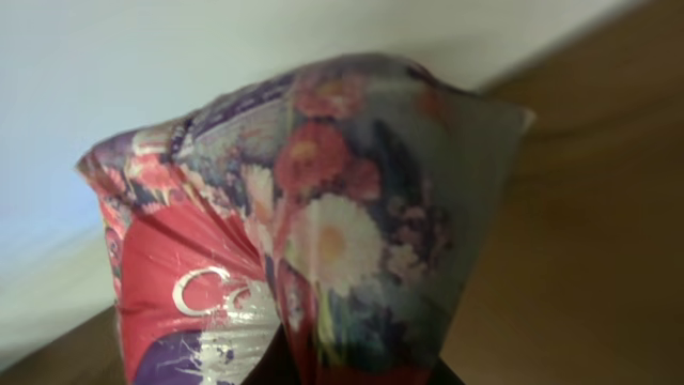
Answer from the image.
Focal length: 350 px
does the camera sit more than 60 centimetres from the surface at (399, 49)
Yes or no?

No

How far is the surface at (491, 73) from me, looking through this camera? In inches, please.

14

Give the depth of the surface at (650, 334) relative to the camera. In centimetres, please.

25

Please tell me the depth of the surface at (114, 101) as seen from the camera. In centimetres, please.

23

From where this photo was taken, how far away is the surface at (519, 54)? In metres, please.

0.34

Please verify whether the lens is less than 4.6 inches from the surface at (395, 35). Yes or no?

No

